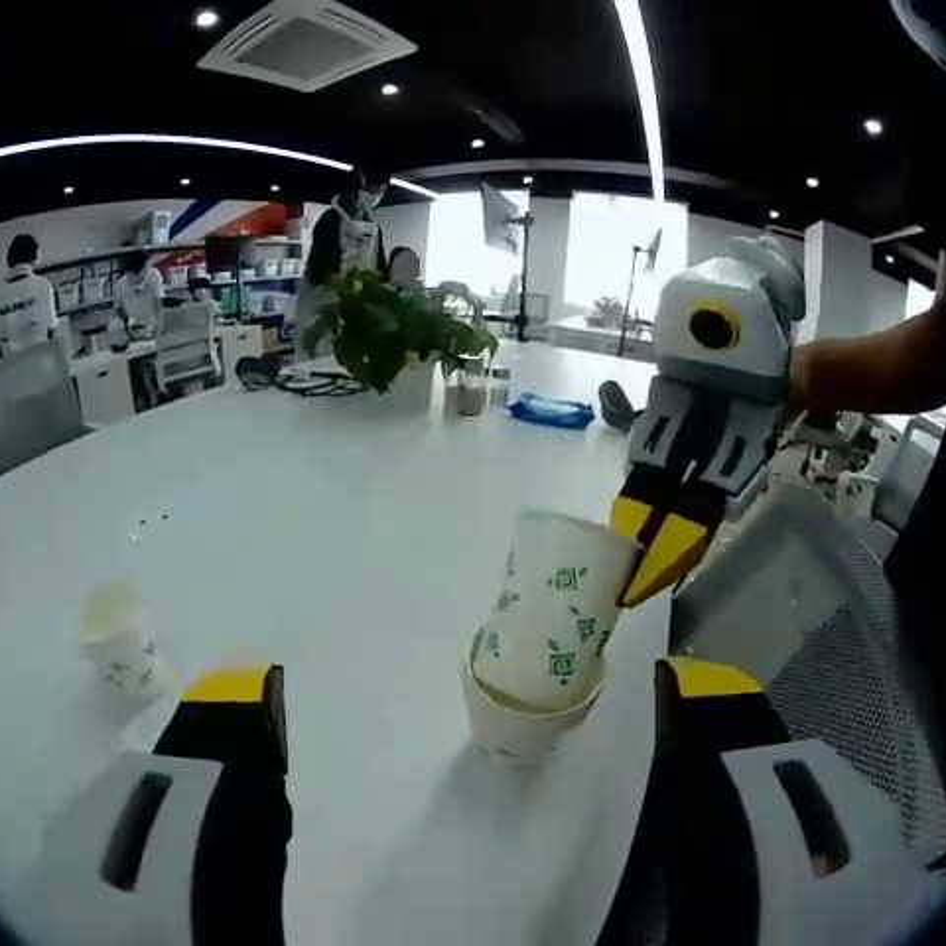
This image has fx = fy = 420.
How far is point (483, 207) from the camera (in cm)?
181.9
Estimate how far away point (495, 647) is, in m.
0.179
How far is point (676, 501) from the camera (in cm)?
18.2
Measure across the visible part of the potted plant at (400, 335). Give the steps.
Real size ≈ 23.3 cm
Opposite edges: (370, 388), (427, 291)
Apparent size = √((427 - 370)² + (388 - 291)²) = 113 px
